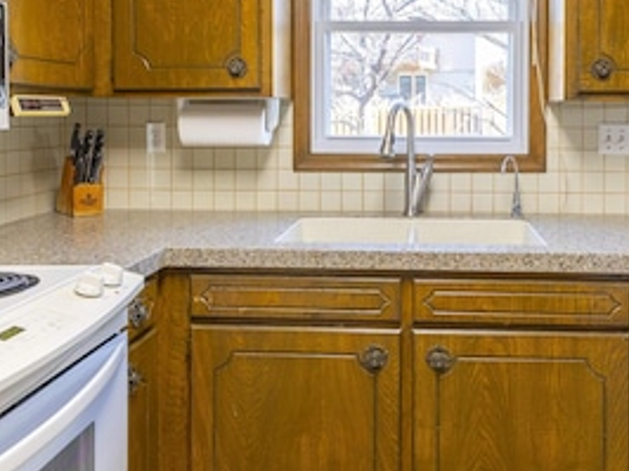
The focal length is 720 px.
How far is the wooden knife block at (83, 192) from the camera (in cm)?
232.4
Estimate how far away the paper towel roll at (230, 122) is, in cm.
228.3
